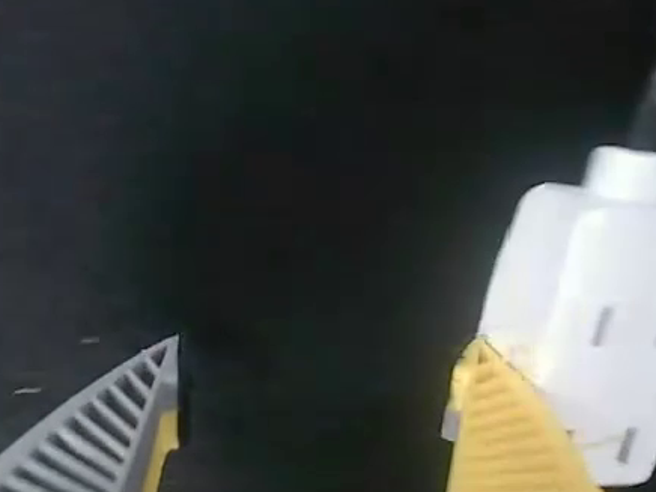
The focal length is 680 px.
Which is closest to the camera between the spot at [437, 482] and the socket @ [607, 325]? The socket @ [607, 325]
What is the depth value of the spot at [304, 24]? Approximately 11.6 cm
How far does the spot at [498, 169] lie from the point of view of this shot? Approximately 12.7 cm
Under 30 cm from the camera, the spot at [0, 157]? Yes or no? Yes
How far into the scene is the spot at [652, 431], counting from the camera? Approximately 12.5 cm
Need depth of the spot at [57, 30] from the camera. Approximately 11.1 cm
